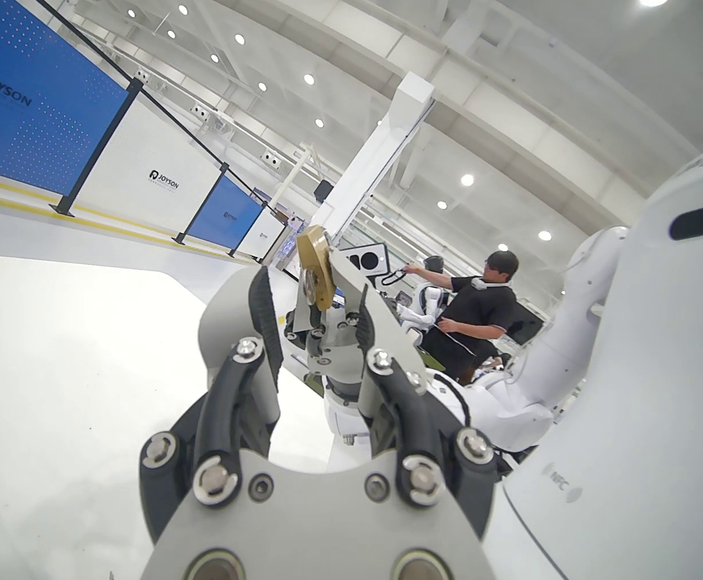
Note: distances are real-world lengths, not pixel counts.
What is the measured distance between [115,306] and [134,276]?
158 mm

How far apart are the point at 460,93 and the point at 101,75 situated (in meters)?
5.452

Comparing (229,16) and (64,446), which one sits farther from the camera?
(229,16)

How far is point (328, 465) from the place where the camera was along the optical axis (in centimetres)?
46.2

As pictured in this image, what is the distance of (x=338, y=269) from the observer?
156 mm

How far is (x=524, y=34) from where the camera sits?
4.501 m

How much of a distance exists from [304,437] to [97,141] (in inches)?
111.24

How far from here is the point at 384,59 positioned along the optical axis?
519.1cm

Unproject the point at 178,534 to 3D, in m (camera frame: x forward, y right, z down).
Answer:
(0.052, -0.038, 0.054)

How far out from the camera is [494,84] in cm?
503.1

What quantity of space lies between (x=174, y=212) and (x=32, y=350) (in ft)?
12.025

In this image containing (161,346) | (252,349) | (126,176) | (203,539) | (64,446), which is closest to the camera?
(203,539)

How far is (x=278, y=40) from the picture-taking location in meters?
5.537

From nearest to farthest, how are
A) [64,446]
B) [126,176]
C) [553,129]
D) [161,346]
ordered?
1. [64,446]
2. [161,346]
3. [126,176]
4. [553,129]

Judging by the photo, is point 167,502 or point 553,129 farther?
point 553,129

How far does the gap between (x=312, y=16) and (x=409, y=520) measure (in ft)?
25.076

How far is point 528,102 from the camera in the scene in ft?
16.462

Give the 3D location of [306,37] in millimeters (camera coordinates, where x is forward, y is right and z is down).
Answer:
(5481, -914, -5300)

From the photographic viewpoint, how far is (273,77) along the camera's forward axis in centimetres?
637.3

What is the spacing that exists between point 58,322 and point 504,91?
6799 mm

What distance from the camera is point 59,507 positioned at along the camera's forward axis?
0.173 m

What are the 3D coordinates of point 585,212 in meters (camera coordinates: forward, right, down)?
(5.547, 4.647, -1.543)

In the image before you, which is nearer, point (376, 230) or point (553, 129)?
point (553, 129)
